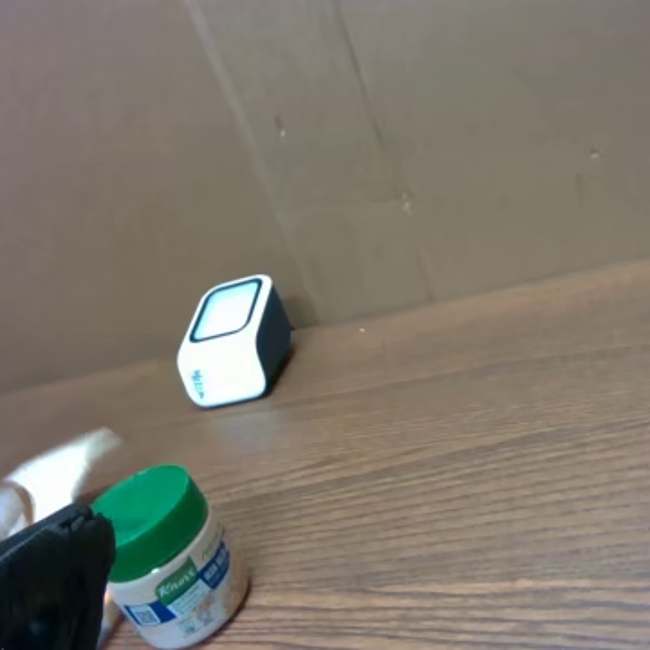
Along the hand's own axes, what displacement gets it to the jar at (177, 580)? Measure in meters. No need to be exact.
Left 0.12 m / down 0.18 m / forward 0.15 m.

